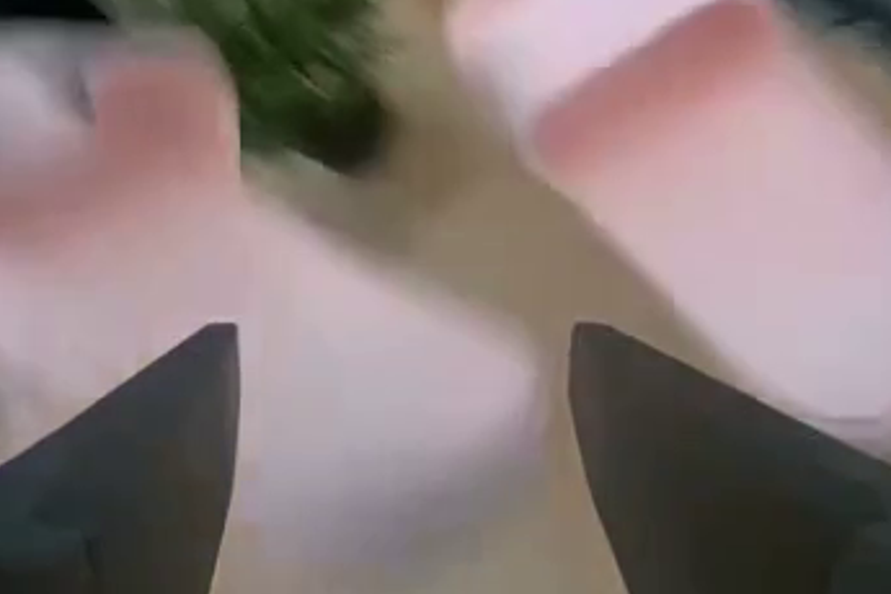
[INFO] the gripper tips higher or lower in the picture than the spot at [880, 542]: higher
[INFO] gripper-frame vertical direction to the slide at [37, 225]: down
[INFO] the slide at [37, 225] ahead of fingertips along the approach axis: 108 millimeters
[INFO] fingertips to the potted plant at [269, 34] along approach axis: 379 millimeters
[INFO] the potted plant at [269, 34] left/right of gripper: left
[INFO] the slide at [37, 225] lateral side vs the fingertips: left
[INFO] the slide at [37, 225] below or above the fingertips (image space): above
